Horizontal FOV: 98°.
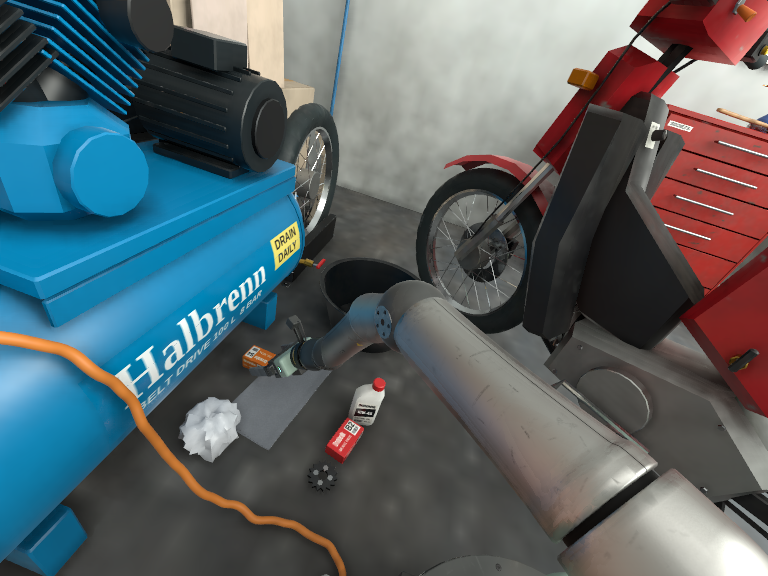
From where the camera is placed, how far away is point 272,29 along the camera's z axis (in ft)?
4.301

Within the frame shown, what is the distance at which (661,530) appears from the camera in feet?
0.624

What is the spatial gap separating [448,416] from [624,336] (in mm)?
488

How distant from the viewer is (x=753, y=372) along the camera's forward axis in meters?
0.580

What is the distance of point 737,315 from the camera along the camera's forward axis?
586mm

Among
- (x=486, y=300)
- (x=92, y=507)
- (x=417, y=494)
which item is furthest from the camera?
(x=486, y=300)

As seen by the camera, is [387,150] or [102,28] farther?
[387,150]

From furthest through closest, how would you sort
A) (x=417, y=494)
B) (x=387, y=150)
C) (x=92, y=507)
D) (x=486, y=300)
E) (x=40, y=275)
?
1. (x=387, y=150)
2. (x=486, y=300)
3. (x=417, y=494)
4. (x=92, y=507)
5. (x=40, y=275)

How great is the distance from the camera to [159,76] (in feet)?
2.032

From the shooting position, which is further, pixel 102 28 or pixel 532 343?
pixel 532 343

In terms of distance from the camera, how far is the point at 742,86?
1579mm

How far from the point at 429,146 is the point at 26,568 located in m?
2.133

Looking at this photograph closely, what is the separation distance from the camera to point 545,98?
176.5 centimetres

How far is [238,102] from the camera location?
61.0 cm

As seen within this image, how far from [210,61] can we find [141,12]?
198 mm

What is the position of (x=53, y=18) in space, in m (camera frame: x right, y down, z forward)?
(-0.363, -0.296, 0.367)

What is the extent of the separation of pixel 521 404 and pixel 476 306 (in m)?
1.228

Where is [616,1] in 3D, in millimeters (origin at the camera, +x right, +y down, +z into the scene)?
(1061, -1307, 1524)

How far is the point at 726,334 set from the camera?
0.600 meters

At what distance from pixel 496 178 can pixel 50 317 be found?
1049mm

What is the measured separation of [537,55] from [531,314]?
1559 millimetres

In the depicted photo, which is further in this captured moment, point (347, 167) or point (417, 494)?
point (347, 167)

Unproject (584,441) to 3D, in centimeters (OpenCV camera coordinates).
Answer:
(14.4, 11.0, 23.9)
